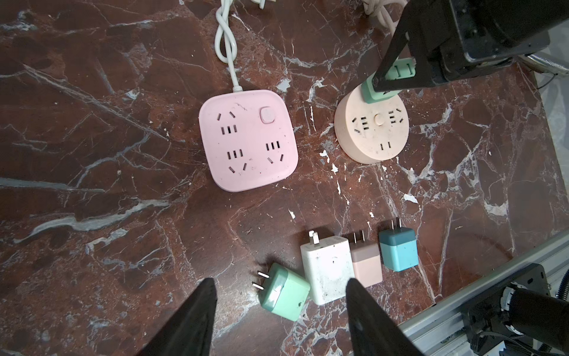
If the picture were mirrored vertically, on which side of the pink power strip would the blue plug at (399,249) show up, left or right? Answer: right
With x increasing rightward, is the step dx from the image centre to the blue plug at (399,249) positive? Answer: yes
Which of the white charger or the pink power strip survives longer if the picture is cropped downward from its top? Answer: the white charger
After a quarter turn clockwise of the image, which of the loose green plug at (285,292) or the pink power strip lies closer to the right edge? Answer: the pink power strip
